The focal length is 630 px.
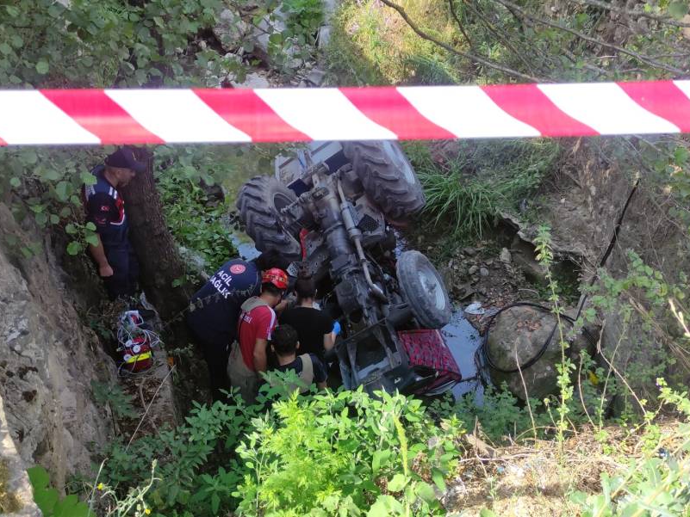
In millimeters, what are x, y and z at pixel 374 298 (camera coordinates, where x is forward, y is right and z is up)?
(4886, 225, -306)

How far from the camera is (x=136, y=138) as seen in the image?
2.00m

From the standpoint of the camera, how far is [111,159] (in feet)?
12.3

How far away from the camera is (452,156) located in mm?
7313

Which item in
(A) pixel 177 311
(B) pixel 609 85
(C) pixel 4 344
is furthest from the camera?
(A) pixel 177 311

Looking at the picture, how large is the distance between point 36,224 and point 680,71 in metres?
3.40

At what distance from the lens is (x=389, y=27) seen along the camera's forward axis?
8274 mm

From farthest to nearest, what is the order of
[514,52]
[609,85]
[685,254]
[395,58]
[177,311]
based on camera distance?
1. [395,58]
2. [177,311]
3. [685,254]
4. [514,52]
5. [609,85]

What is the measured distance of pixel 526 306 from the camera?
5591 millimetres

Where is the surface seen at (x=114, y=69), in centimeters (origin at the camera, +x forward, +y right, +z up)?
(318, -117, 96)

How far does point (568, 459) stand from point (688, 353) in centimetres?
149

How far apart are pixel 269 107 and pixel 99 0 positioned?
153cm

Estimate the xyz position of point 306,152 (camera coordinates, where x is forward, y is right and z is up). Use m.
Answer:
(6.54, -0.40, 1.10)

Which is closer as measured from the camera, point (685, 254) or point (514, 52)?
point (514, 52)

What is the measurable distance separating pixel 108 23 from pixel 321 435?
2095 mm

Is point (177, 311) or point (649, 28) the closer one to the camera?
point (649, 28)

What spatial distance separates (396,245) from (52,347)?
401 centimetres

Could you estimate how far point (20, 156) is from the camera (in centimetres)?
265

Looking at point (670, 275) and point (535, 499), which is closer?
point (535, 499)

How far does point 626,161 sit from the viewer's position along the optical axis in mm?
3533

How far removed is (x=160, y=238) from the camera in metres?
4.40

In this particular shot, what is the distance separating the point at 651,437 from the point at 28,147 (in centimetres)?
276

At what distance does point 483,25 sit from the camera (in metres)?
3.59
